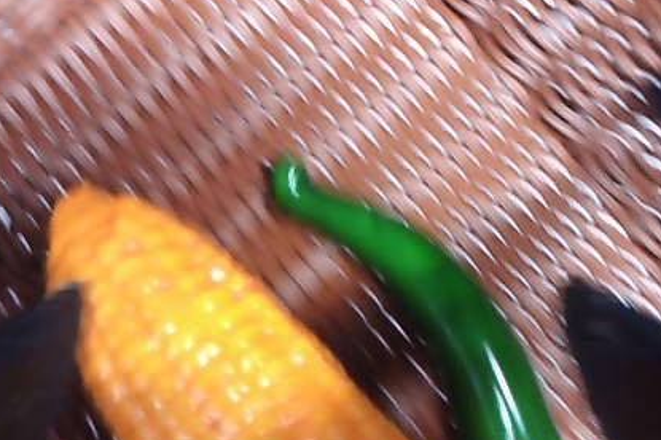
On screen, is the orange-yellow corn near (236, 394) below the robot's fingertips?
yes
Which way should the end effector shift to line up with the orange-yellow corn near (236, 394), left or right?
left
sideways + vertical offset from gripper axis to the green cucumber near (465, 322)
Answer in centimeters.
right 3.4 cm, down 3.0 cm
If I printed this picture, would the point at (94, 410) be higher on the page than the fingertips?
no
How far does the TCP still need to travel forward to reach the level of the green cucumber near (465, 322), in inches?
roughly 1.9 in
